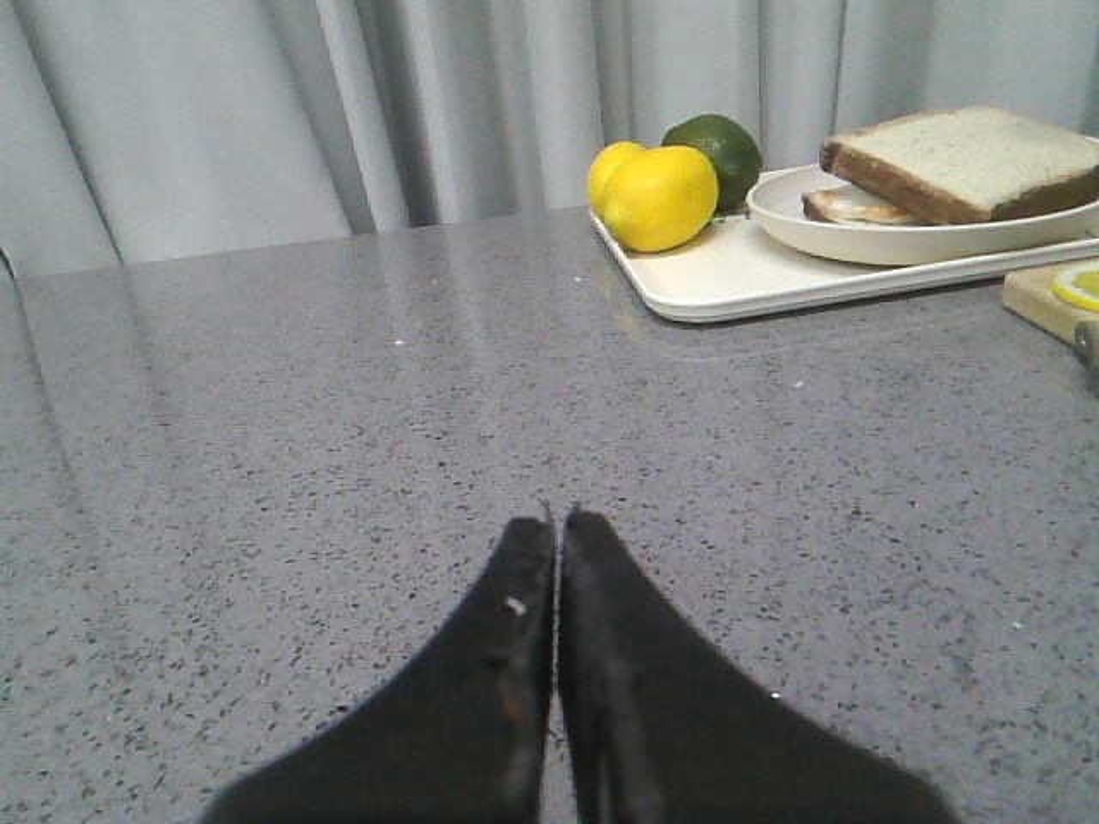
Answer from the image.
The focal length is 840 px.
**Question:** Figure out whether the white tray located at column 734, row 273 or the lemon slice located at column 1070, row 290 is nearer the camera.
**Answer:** the lemon slice

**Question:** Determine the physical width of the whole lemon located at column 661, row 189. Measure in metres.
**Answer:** 0.073 metres

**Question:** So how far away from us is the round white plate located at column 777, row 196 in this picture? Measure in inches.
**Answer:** 21.9 inches

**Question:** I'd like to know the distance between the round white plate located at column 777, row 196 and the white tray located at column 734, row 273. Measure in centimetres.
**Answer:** 10.3 centimetres

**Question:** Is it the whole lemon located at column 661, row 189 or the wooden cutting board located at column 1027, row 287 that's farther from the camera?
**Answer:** the whole lemon

